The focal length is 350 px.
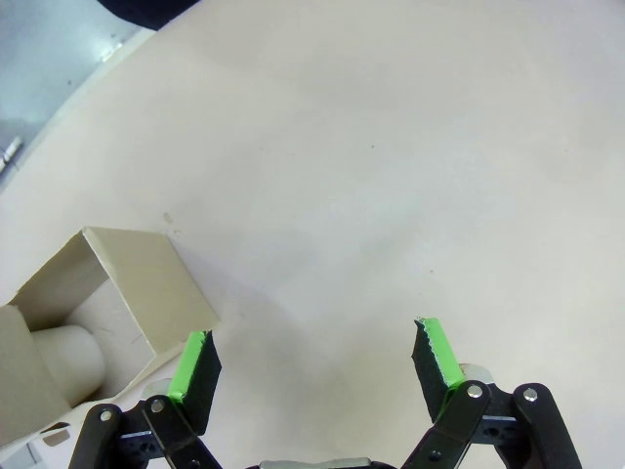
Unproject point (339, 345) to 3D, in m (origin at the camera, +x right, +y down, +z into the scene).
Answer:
(0.019, 0.073, 0.236)

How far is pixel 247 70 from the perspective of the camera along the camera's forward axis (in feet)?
0.852

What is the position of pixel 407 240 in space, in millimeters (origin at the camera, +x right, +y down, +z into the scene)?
(65, 1, 235)

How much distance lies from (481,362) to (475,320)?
0.032 m

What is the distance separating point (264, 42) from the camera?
0.260 m

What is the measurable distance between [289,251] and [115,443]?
0.178 meters

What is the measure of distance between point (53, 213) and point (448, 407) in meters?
0.354

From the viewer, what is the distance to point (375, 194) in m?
0.240

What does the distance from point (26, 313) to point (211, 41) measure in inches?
10.58

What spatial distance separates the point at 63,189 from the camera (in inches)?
10.92

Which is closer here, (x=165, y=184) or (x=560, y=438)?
(x=560, y=438)

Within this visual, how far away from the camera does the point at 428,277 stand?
232 mm

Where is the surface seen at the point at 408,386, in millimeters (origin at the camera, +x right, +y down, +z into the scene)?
(67, 103, 228)

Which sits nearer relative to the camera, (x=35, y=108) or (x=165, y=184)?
(x=165, y=184)

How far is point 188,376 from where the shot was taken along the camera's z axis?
0.357 ft

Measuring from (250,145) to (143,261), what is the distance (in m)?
0.114

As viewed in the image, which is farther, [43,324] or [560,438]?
[43,324]

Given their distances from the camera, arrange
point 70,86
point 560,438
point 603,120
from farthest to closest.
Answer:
1. point 70,86
2. point 603,120
3. point 560,438

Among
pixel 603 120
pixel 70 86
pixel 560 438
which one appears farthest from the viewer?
pixel 70 86

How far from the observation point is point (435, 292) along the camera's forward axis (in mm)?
230

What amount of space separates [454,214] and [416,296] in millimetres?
63

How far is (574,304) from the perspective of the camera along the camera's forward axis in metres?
0.214

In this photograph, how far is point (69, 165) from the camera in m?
0.278
